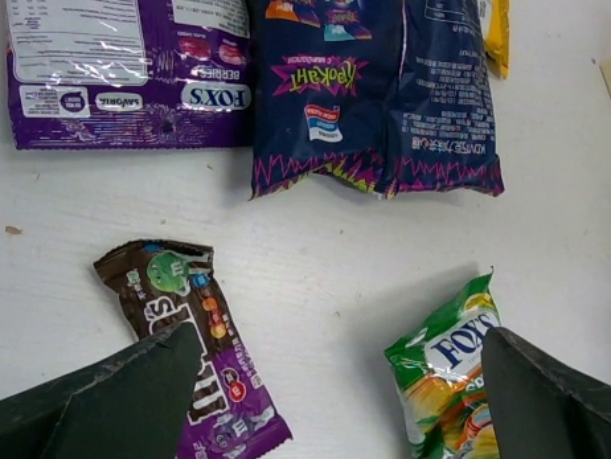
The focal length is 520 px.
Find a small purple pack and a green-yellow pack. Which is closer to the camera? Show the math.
Small purple pack: pixel (130, 45), depth ≈ 25.9 cm
Green-yellow pack: pixel (435, 360), depth ≈ 33.2 cm
Comparison: 25.9 < 33.2
Answer: small purple pack
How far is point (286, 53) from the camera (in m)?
0.282
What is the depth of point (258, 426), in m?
0.299
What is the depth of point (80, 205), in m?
0.268
